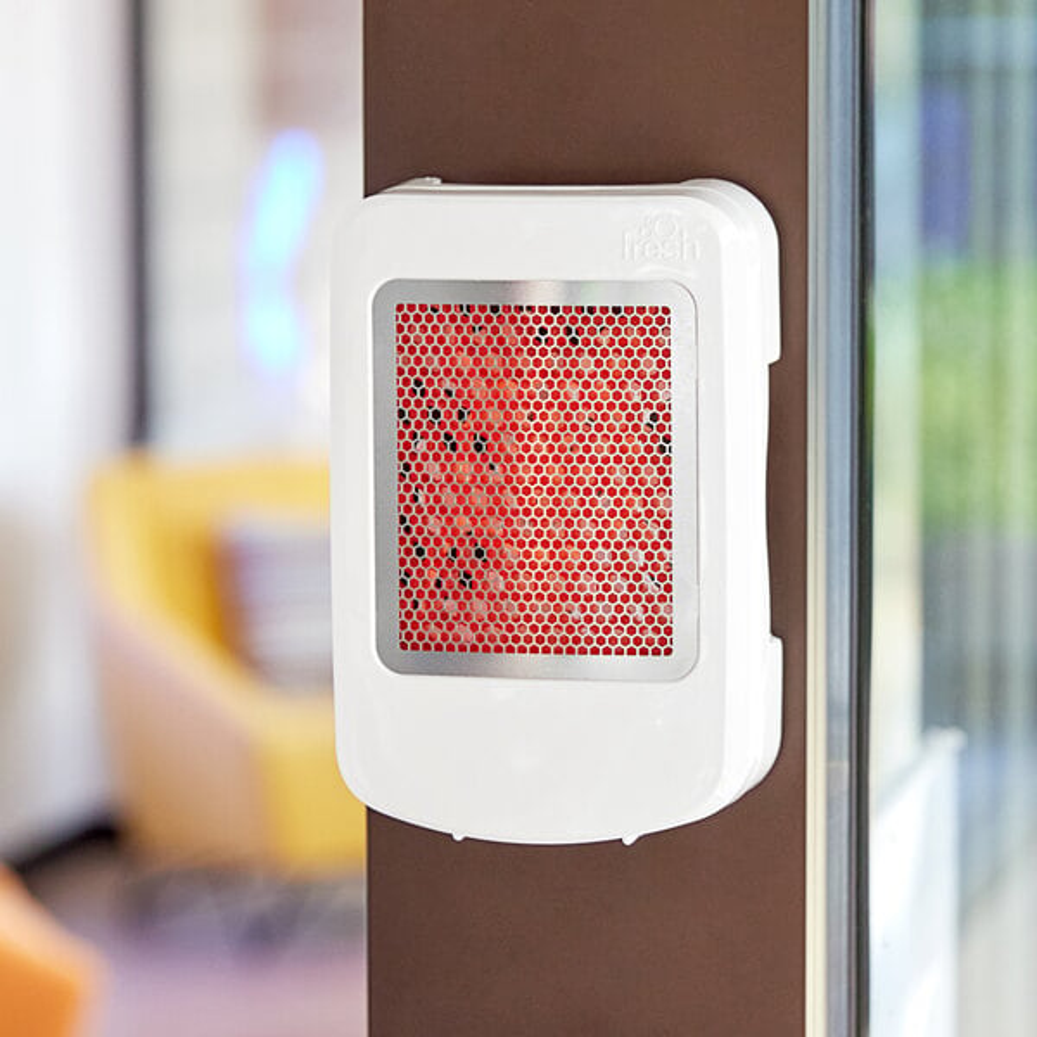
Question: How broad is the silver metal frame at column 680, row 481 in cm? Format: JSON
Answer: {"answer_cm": 7.1}

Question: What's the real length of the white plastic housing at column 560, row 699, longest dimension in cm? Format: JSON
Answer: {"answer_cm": 14.3}

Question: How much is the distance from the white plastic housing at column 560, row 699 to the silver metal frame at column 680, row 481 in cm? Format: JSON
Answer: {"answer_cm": 5.5}

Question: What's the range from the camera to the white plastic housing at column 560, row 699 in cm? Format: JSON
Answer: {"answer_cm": 61.8}

